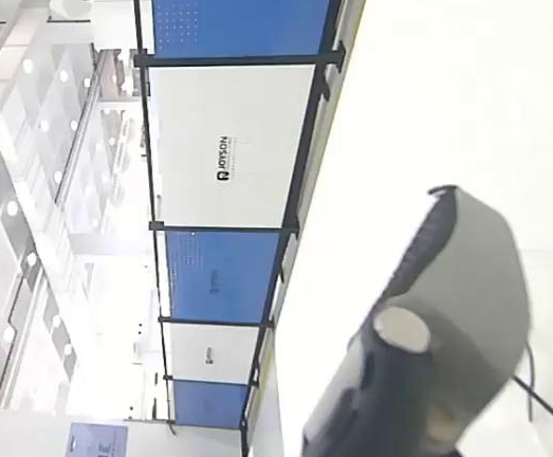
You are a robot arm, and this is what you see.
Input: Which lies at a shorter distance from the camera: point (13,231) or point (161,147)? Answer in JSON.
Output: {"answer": "point (161,147)"}
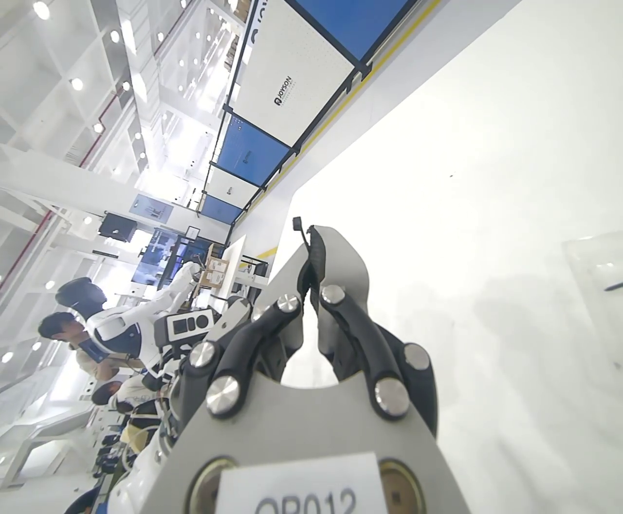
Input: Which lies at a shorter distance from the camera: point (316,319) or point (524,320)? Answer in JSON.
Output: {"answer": "point (524,320)"}
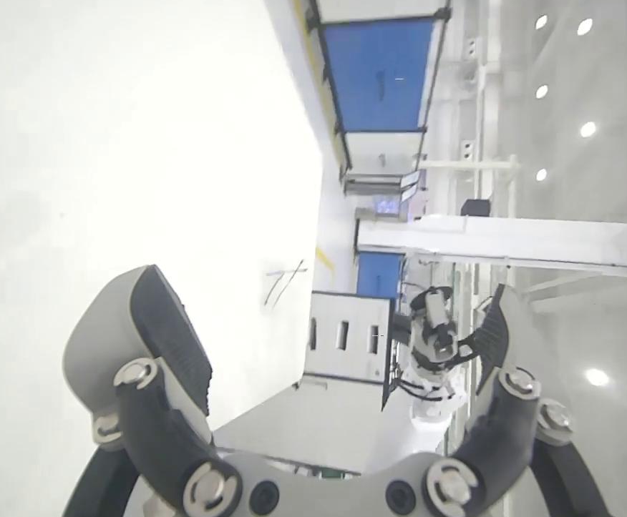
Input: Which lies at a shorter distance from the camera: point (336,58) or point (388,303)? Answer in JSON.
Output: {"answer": "point (388,303)"}
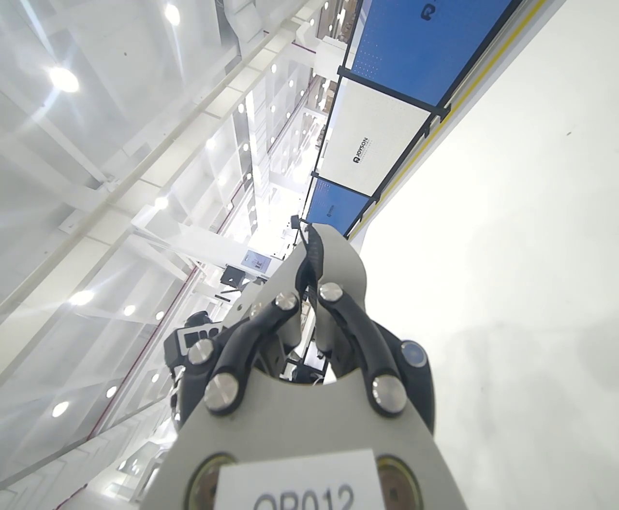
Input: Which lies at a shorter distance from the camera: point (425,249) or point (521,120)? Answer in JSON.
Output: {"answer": "point (521,120)"}
